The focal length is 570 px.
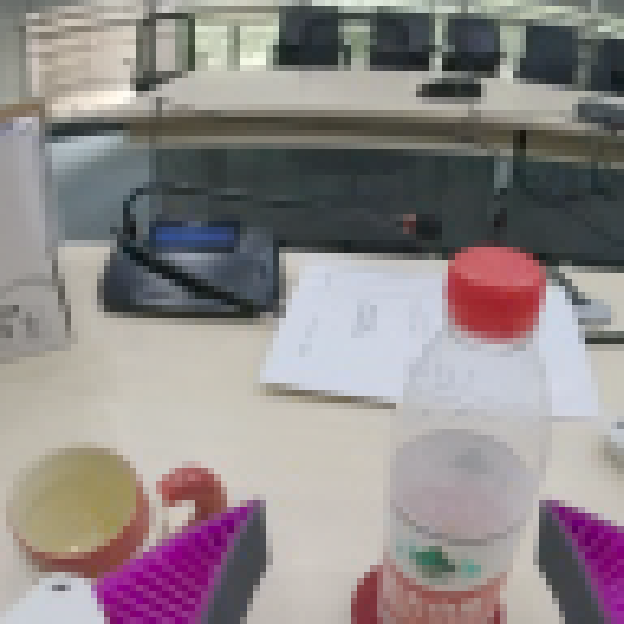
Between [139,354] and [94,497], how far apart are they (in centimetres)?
27.8

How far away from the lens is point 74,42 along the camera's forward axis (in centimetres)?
444.8

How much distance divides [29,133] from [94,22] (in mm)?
4956

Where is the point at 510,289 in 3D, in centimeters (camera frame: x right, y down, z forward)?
(5.8, -0.7, 16.0)

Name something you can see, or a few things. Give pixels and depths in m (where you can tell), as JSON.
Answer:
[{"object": "clear plastic bottle", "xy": [458, 451]}, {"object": "small pale cup", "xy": [87, 510], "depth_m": 0.256}]

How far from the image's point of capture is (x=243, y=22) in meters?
4.501

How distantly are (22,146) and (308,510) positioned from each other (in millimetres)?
375

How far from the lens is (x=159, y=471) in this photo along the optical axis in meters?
0.403

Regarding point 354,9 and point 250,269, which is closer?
point 250,269

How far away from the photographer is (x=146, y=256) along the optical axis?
0.616 metres

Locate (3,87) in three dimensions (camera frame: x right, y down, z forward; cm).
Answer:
(-275.4, -185.8, 407.4)

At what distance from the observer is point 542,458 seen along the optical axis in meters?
0.193

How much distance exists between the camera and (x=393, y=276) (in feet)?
2.038

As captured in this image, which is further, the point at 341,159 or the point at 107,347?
the point at 341,159

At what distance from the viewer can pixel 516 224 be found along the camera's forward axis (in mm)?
1931

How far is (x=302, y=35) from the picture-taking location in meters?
4.236

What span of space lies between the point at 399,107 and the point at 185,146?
0.681 m

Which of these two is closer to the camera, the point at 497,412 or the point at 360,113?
the point at 497,412
